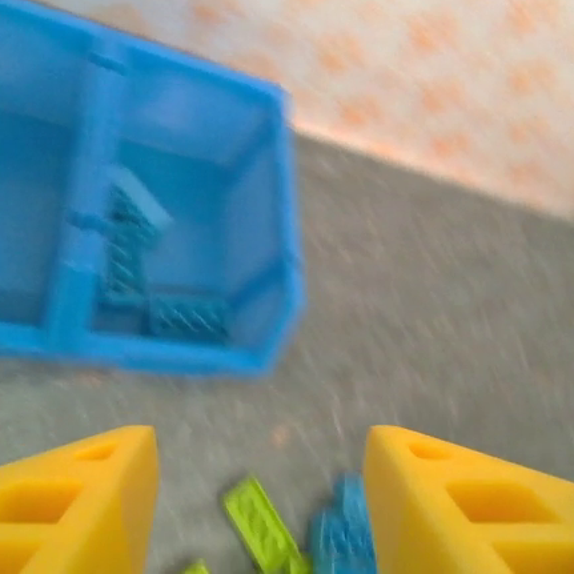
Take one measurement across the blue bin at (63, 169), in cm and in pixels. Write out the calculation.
True size ≈ 24.7 cm
Edge pixels: (47, 357), (77, 18)
Apparent size = √((77 - 47)² + (357 - 18)²) = 340 px
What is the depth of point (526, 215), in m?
0.763
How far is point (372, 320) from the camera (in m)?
0.543
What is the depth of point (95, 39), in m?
0.391
